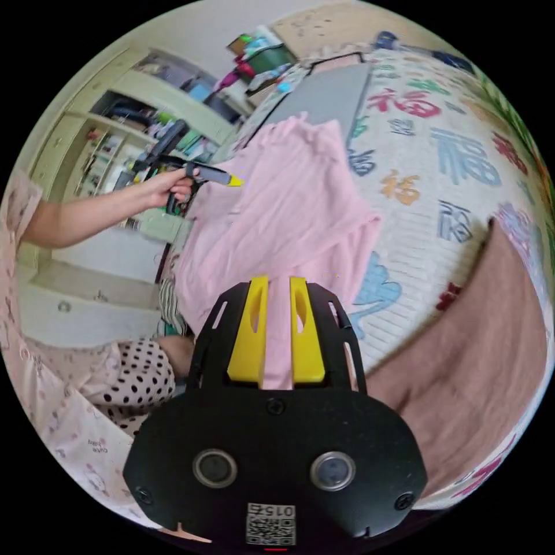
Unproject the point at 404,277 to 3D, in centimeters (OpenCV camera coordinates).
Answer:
(21.6, -0.9, 23.1)

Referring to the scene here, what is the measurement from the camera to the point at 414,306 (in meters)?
0.214

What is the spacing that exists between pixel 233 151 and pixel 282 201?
799 millimetres

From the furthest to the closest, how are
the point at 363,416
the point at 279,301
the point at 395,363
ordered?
the point at 279,301
the point at 395,363
the point at 363,416

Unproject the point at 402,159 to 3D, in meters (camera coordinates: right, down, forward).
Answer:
(0.279, -0.278, 0.242)

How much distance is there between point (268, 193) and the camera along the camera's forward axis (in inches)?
17.96

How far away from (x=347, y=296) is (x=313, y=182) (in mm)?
298

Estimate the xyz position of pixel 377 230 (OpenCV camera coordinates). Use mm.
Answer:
(190, -101, 272)

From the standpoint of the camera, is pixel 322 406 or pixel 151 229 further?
pixel 151 229

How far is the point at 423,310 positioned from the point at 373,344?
0.104 meters

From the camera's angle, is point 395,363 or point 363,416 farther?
point 395,363

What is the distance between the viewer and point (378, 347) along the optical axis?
0.787ft

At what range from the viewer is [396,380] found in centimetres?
20.0

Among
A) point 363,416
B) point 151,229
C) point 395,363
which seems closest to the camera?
point 363,416

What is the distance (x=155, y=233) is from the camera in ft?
8.186

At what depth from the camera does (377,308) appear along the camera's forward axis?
0.252m

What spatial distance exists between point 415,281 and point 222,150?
3.656 m

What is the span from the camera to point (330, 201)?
0.332 meters

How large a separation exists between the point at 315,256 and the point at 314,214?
0.102 m

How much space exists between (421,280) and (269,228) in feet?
1.205

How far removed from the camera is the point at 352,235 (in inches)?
11.82

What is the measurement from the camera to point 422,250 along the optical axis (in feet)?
0.710

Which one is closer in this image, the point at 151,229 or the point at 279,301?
the point at 279,301
